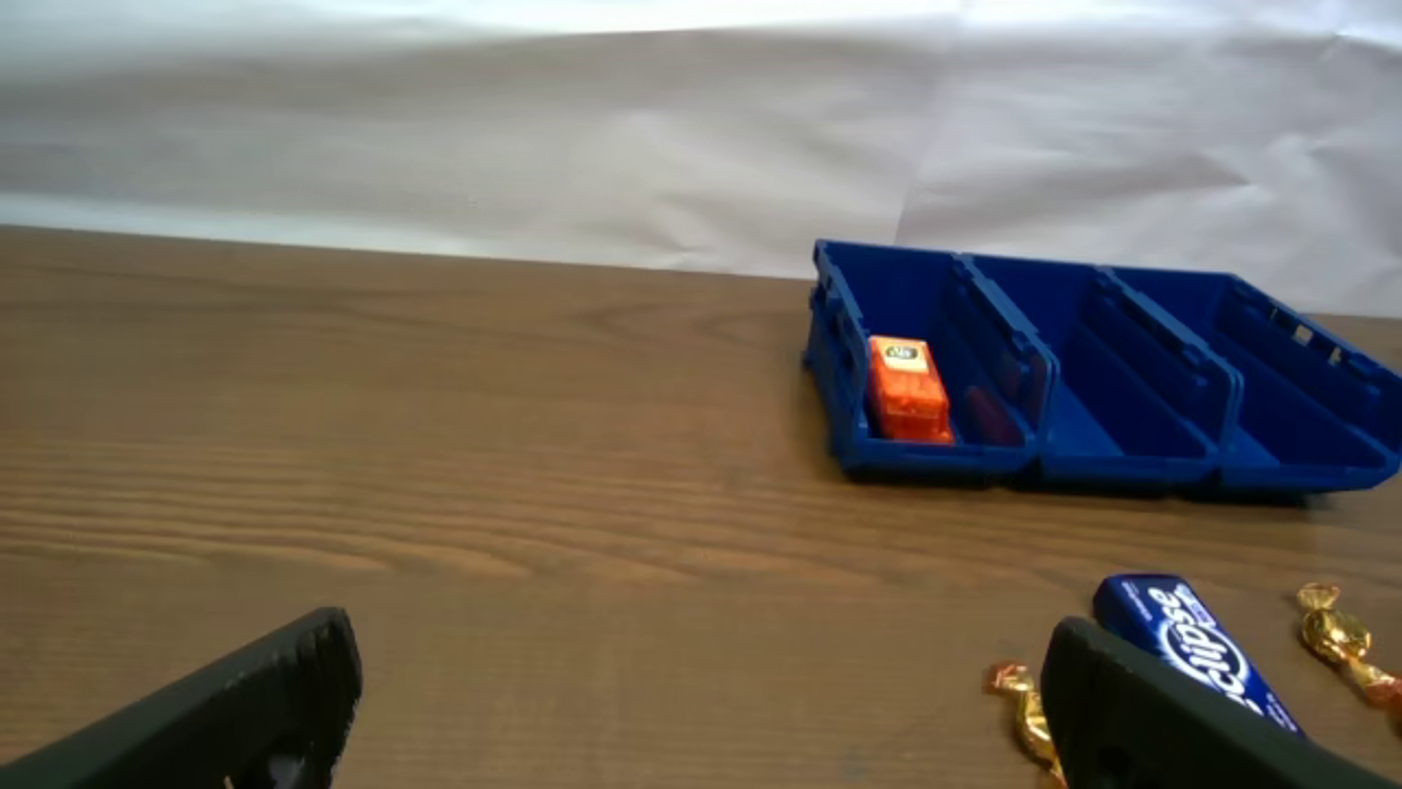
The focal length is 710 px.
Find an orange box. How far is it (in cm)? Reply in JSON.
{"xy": [908, 386], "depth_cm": 39.6}
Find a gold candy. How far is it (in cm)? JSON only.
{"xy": [1010, 678], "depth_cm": 28.7}
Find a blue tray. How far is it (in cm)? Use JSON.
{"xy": [1142, 380], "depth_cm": 42.6}
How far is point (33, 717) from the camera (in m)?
0.245
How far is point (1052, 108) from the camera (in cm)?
54.2
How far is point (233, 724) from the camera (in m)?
0.077
